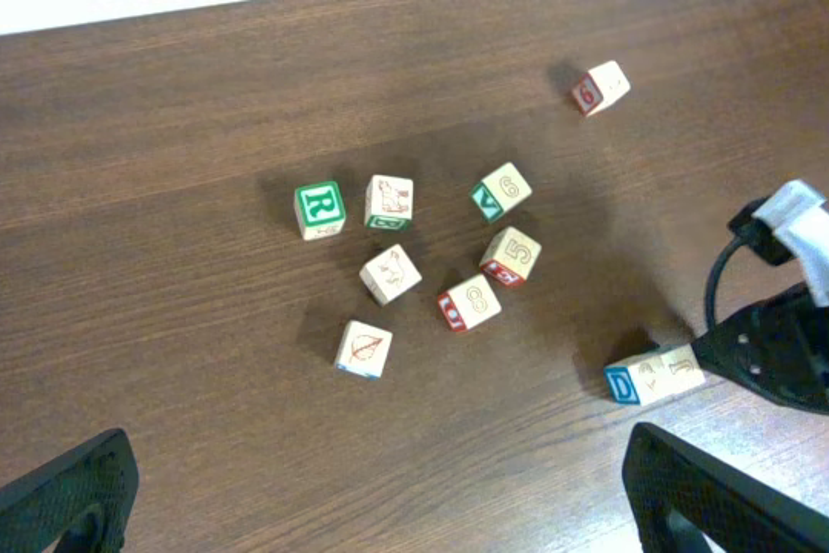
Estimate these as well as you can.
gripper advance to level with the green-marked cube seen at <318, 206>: 10.4 inches.
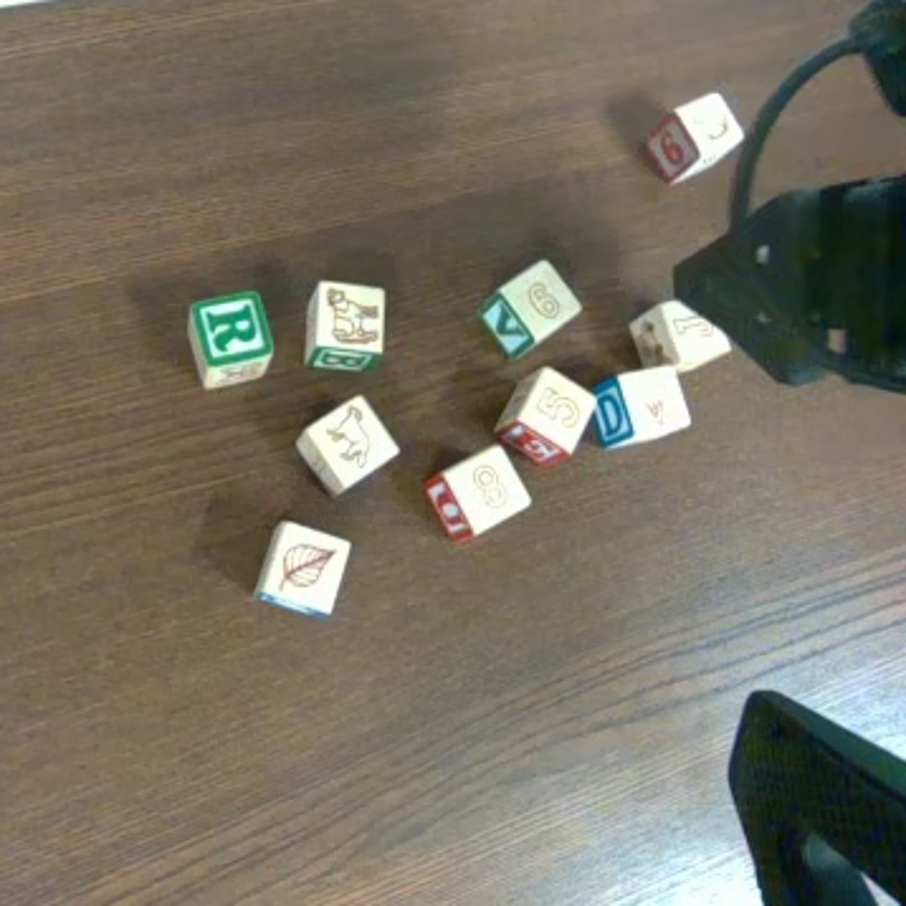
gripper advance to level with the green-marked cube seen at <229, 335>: 10.3 inches.
